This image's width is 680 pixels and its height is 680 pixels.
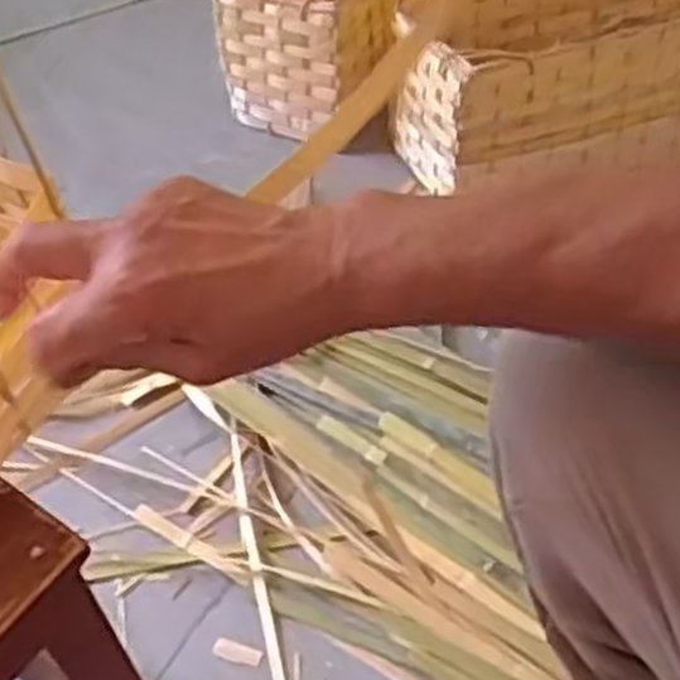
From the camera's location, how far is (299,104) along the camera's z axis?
127.0cm

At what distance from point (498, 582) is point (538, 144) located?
51.2 cm

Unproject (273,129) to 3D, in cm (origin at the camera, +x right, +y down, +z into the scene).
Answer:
(-9.1, -28.5, 132.2)

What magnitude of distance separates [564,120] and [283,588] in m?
0.610

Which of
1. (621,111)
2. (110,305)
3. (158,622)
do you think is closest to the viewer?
(110,305)

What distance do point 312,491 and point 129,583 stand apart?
0.617 ft

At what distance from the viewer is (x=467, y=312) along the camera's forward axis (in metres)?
0.383

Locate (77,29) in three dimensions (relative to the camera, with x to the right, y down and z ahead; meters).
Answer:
(-0.411, -0.486, 1.499)

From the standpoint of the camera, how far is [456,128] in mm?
1105

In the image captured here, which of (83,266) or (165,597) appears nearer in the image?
(83,266)

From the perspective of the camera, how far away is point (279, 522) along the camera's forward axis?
94.4 centimetres

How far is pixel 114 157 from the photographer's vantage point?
125.8cm

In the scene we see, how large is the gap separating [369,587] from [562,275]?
58.0 centimetres

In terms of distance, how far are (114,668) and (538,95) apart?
0.768 meters

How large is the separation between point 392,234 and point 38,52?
4.239 ft

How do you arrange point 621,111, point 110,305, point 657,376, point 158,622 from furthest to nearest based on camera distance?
point 621,111, point 158,622, point 657,376, point 110,305

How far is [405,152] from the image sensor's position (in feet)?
4.147

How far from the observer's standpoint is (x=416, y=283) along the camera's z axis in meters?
0.376

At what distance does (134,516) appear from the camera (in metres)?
0.961

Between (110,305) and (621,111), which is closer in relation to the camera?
(110,305)

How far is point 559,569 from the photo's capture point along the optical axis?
47.4cm

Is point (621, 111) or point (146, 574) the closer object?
point (146, 574)

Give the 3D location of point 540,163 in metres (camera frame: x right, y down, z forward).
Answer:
(0.231, -0.206, 1.160)
